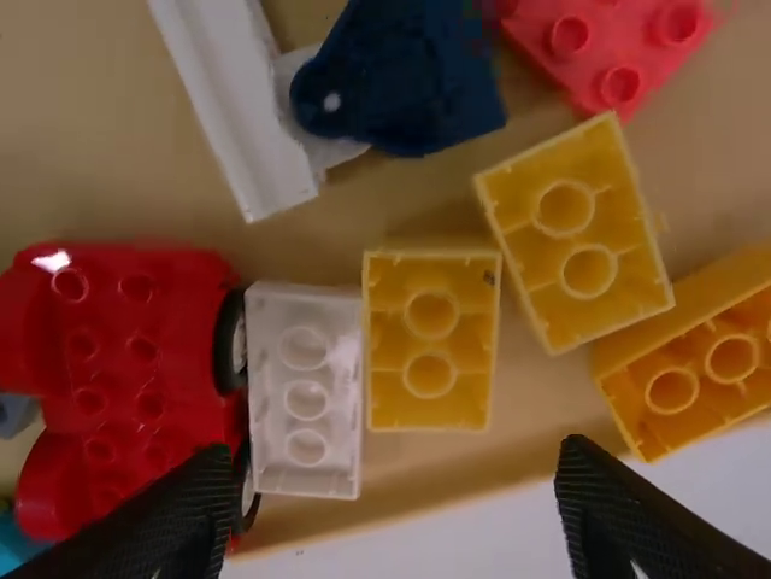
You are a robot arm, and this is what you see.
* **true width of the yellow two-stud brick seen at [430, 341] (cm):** 3.2
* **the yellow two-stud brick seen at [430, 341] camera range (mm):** 118
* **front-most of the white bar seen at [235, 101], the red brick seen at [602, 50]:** white bar
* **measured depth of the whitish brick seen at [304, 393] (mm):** 133
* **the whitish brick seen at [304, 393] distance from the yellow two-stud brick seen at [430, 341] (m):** 0.041
